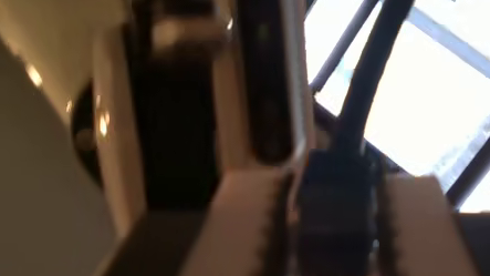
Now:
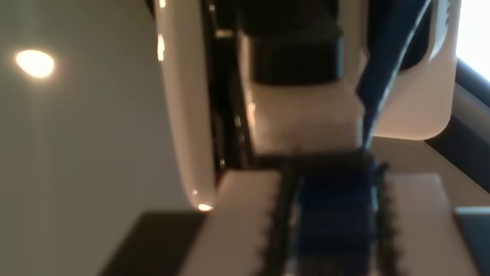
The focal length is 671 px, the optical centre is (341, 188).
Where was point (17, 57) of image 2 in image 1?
out of view
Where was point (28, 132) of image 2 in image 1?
out of view
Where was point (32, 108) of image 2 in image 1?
out of view
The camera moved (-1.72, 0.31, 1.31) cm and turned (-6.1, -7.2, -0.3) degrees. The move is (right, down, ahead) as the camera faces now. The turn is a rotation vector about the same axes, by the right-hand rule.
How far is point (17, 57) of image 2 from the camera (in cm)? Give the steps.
Match in image 1: out of view, so can't triangulate
Depth ≈ 180.3 cm
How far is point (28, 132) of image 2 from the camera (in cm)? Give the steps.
Match in image 1: out of view, so can't triangulate
Depth ≈ 175.5 cm
